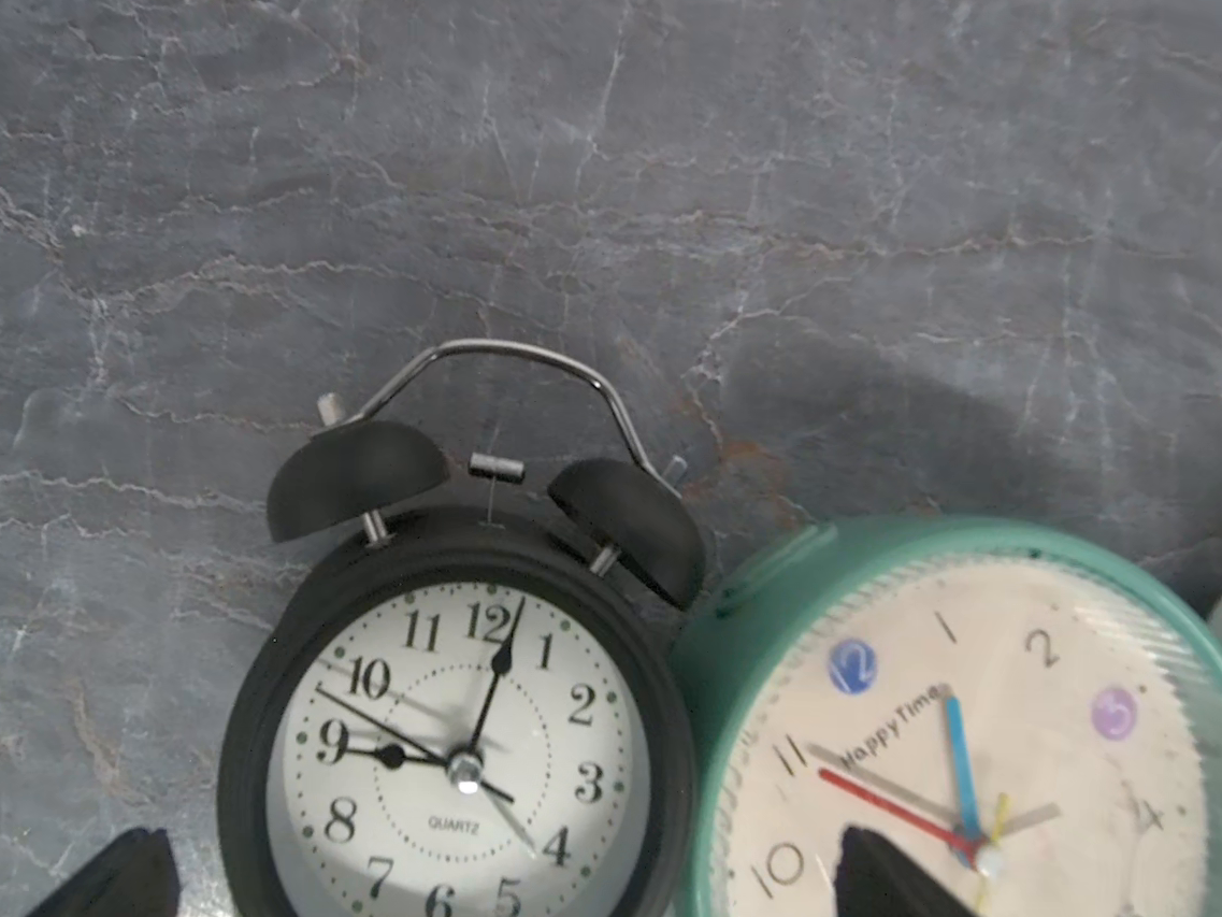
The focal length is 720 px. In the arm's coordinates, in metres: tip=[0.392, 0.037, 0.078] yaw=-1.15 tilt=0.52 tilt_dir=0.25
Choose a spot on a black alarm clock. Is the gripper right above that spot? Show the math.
Black alarm clock: pixel (463, 767)
Where the gripper would land: (485, 753)
Offset right in the image ≈ -0.004 m
Offset up in the image ≈ -0.002 m
Image right, in the arm's axes = (cos(yaw), sin(yaw)) = (cos(-1.15), sin(-1.15)) = (0.408, -0.913)
Image up, in the arm's axes = (-sin(yaw), cos(yaw)) = (0.913, 0.408)
Move = offset right * image right + offset up * image up = -0.004 * (0.408, -0.913) + (-0.002) * (0.913, 0.408) = (-0.003, 0.003) m
Goal = tip + move = (0.392, 0.037) + (-0.003, 0.003) = (0.389, 0.040) m
Distance to move = sqrt((-0.003)^2 + 0.003^2) = 0.004 m
Lined up (within 0.02 m)? 0.004 < 0.02, so yes
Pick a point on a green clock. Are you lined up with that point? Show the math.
Green clock: pixel (1040, 743)
Where the gripper would land: (485, 753)
Offset right in the image ≈ 0.114 m
Offset up in the image ≈ -0.004 m
Image right, in the arm's axes = (cos(yaw), sin(yaw)) = (cos(-1.15), sin(-1.15)) = (0.408, -0.913)
Image up, in the arm's axes = (-sin(yaw), cos(yaw)) = (0.913, 0.408)
Move = offset right * image right + offset up * image up = 0.114 * (0.408, -0.913) + (-0.004) * (0.913, 0.408) = (0.043, -0.106) m
Goal = tip + move = (0.392, 0.037) + (0.043, -0.106) = (0.435, -0.069) m
Distance to move = sqrt(0.043^2 + (-0.106)^2) = 0.114 m
Lined up (within 0.02 m)? 0.114 >= 0.02, so no
